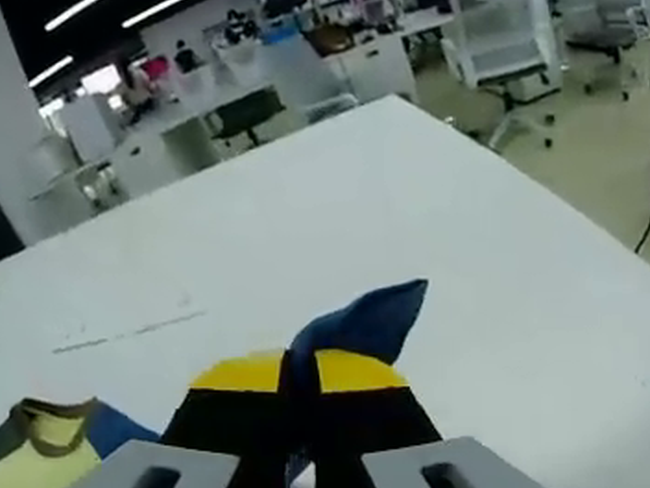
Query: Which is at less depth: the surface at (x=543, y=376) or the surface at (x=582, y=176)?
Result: surface at (x=543, y=376)
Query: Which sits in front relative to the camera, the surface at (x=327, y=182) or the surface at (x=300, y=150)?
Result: surface at (x=327, y=182)
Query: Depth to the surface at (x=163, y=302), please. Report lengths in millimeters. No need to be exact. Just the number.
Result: 530
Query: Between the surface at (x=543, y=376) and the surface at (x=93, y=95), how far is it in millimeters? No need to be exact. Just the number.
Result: 2662
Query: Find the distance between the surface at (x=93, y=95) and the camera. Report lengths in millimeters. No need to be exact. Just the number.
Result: 2064
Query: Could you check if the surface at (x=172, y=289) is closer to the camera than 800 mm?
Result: Yes
